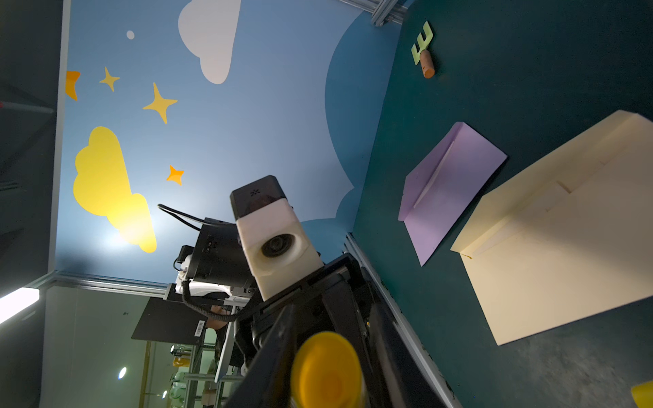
distance from fingertips to the cream envelope located at (565, 248)?
Close to 10.1 inches.
How far past the fingertips, in the pointing direction, is the purple envelope located at (452, 187)?
About 11.0 inches, forward only.
For alignment with the purple envelope located at (452, 187), would you move the gripper left or right?
I'm going with right.
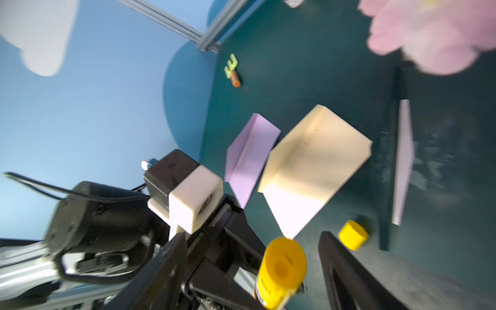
distance from fingertips to the dark green envelope located at (386, 161)?
Close to 9.0 inches.
How far past the fingertips, in the pointing direction, is the loose yellow cap?
About 3.6 inches, forward only.
For alignment with the loose yellow cap, would you move the gripper left or right?
I'm going with right.
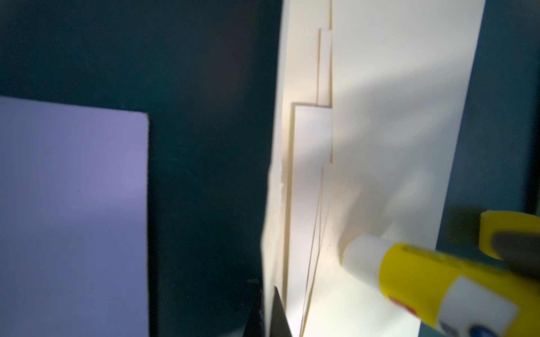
distance from fingertips to the cream envelope located at (380, 117)?
Close to 4.0 inches.
